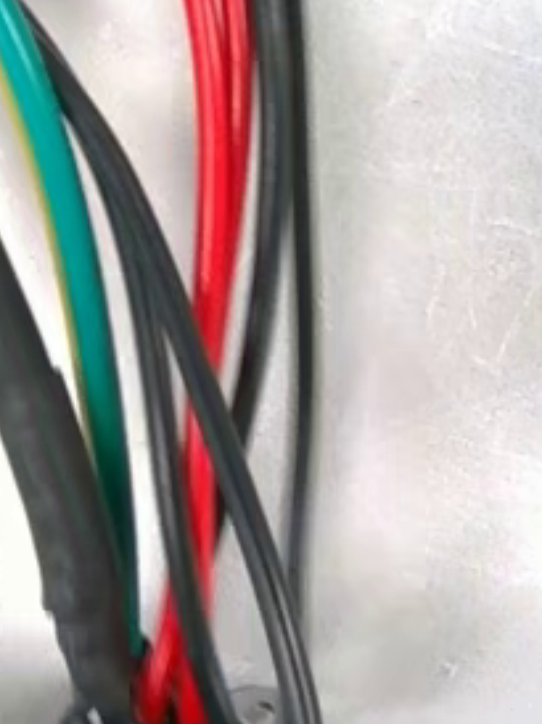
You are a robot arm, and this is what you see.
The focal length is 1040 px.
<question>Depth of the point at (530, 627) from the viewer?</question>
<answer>Roughly 0.109 m.</answer>
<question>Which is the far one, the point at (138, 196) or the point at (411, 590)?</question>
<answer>The point at (411, 590).</answer>
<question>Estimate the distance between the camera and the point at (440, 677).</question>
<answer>Roughly 0.108 m.</answer>
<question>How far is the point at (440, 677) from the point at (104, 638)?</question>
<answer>Roughly 0.041 m.</answer>
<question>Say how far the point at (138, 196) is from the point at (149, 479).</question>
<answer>Roughly 0.027 m.</answer>
